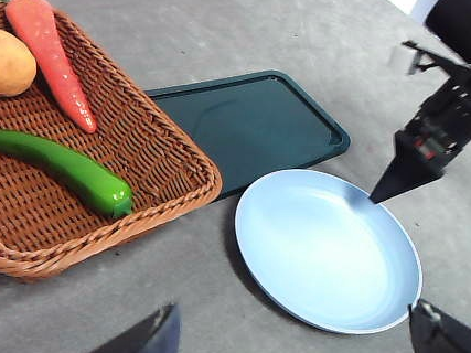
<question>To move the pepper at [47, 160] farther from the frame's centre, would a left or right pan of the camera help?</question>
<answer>right</answer>
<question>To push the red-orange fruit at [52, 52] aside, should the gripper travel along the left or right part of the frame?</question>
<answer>left</answer>
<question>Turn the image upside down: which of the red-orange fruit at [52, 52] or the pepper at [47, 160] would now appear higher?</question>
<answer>the pepper</answer>
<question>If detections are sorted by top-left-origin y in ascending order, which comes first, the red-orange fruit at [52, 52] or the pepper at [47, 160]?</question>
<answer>the red-orange fruit</answer>
